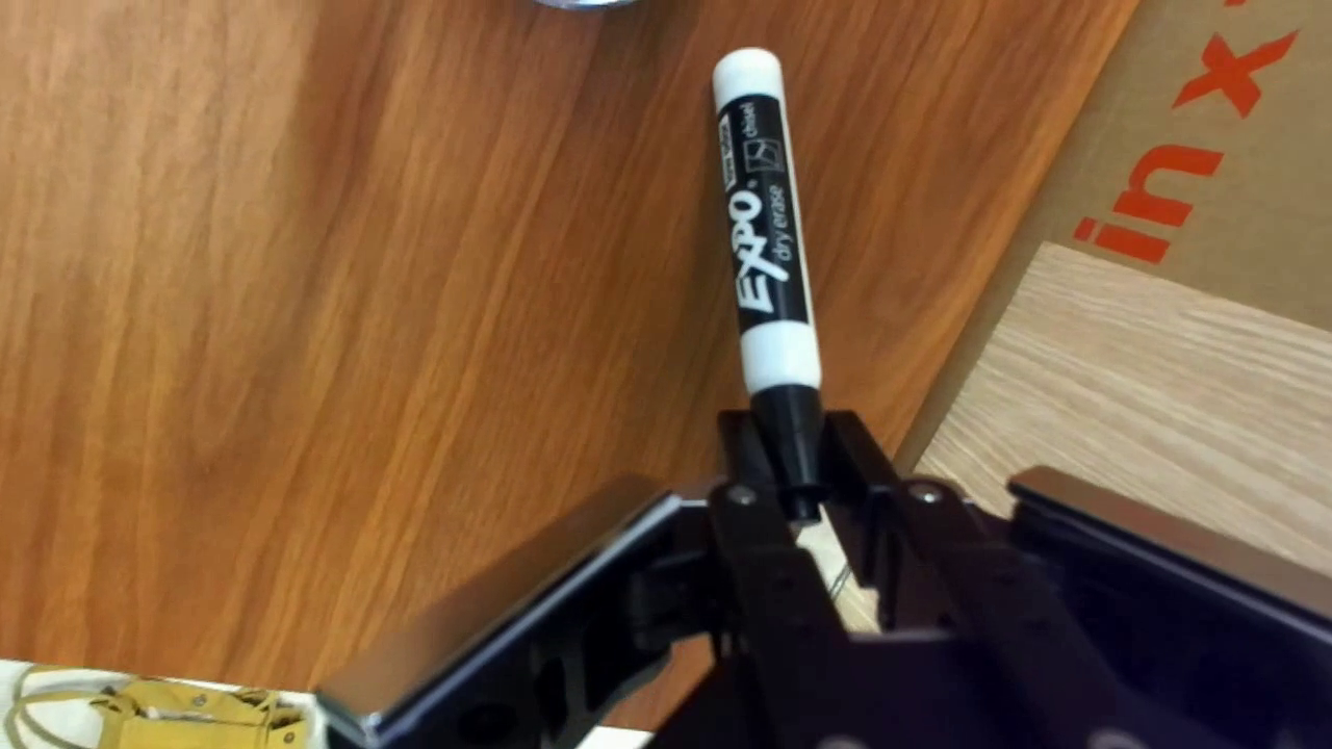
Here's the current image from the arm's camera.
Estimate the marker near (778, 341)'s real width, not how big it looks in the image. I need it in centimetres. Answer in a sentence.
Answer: The marker near (778, 341) is roughly 1.6 centimetres across.
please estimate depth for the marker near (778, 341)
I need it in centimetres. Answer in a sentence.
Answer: From the lens, the marker near (778, 341) is about 16.7 centimetres away.
